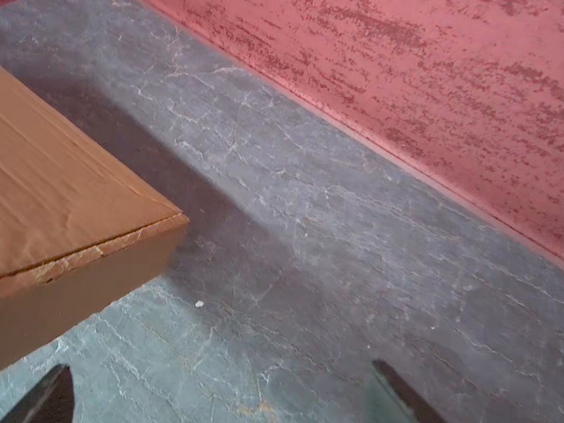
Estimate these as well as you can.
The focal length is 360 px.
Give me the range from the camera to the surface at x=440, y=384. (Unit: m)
around 0.335 m
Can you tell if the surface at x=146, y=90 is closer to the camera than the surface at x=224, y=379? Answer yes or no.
no
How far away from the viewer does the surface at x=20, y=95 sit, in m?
around 0.244 m
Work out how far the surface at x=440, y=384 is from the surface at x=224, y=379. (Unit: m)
around 0.175 m
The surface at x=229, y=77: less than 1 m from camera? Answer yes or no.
yes
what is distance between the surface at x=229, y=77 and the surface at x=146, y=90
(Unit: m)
around 0.125 m
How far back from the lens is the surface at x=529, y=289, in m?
around 0.399 m
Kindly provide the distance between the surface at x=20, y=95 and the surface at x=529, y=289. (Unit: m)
around 0.481 m
